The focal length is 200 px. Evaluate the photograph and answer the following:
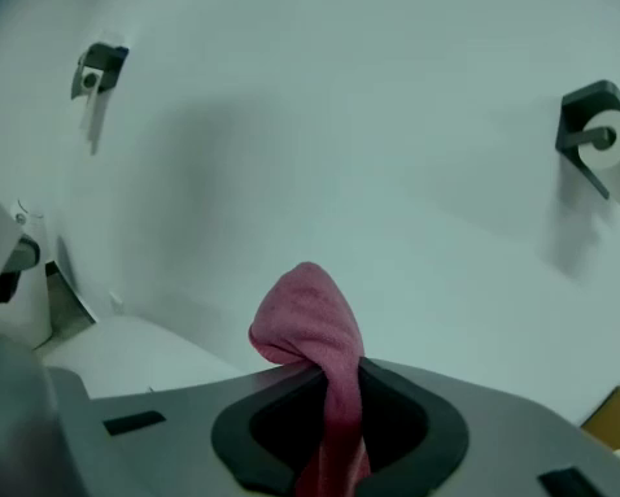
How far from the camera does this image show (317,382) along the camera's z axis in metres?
0.079

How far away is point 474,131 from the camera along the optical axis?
17.3 cm

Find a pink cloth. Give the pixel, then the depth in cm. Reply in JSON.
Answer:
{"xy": [311, 323], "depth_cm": 9.8}

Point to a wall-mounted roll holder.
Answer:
(602, 143)

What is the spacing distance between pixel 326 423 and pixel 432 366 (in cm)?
27.4

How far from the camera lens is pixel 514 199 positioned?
0.171 m

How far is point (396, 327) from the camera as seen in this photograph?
25.7cm

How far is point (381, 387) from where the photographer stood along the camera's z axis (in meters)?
0.070

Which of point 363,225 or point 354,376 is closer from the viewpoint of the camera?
point 354,376

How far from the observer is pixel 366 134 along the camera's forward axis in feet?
0.714

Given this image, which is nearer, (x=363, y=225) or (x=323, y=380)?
(x=323, y=380)

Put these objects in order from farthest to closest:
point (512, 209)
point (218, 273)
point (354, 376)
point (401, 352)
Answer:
point (218, 273) > point (401, 352) > point (512, 209) > point (354, 376)

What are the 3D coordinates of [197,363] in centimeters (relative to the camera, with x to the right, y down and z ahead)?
(-27.5, 26.5, 40.2)

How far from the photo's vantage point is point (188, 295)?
37.0 cm

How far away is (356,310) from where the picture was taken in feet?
0.886

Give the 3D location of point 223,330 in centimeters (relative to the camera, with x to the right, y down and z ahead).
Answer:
(-17.2, 15.6, 36.0)

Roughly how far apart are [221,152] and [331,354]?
0.313 m

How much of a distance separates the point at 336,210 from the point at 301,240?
0.063m

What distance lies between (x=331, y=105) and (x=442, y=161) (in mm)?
156
